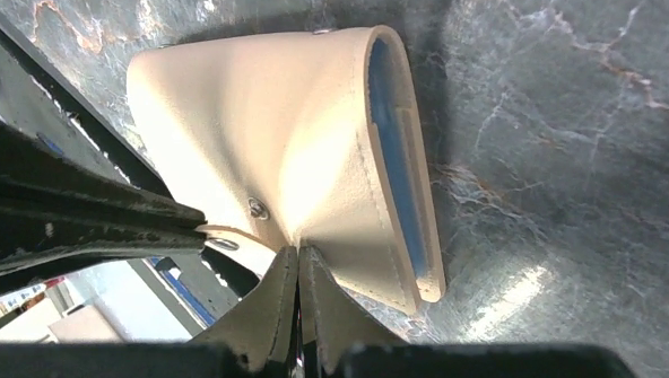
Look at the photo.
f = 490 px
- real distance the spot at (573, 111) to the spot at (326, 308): 5.7 centimetres
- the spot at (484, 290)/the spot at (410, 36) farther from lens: the spot at (484, 290)
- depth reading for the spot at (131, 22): 18.1 centimetres
